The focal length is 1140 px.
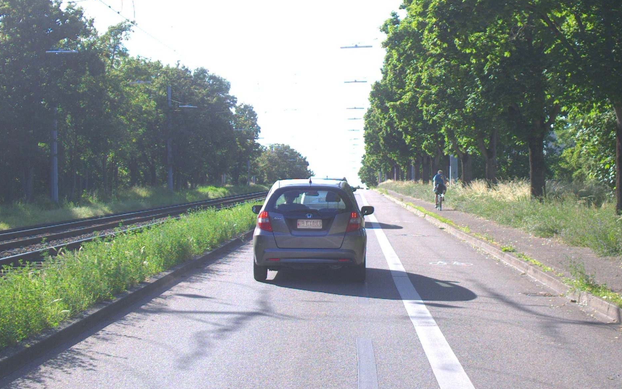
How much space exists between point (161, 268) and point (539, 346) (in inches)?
268

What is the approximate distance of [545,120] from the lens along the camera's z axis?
3706 centimetres

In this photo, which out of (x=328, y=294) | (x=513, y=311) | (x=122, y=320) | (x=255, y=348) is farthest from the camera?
(x=328, y=294)

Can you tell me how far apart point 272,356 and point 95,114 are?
225 ft

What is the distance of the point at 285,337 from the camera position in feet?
36.6

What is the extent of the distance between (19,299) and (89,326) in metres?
1.26

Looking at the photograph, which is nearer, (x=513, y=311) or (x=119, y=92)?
(x=513, y=311)

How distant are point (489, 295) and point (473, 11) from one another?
10828 mm

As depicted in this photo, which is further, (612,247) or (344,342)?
(612,247)

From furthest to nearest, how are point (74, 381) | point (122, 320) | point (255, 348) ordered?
point (122, 320) → point (255, 348) → point (74, 381)

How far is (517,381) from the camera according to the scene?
8.90 meters

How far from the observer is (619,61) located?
2361 cm

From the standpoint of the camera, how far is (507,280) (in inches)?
699

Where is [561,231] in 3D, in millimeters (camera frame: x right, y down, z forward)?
(5763, 849, 26256)

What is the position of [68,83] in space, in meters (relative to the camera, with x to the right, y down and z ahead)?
(-13.60, -6.17, 63.87)

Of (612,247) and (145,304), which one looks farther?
(612,247)

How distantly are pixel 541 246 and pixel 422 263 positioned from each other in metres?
3.82

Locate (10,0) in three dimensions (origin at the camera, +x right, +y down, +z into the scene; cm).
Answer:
(-1673, -1074, 6360)

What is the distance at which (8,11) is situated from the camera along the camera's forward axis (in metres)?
63.5

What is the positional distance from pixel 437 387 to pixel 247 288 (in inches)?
302

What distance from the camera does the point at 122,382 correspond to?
868 centimetres

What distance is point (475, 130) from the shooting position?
49.5 metres

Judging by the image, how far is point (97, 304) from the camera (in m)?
12.1
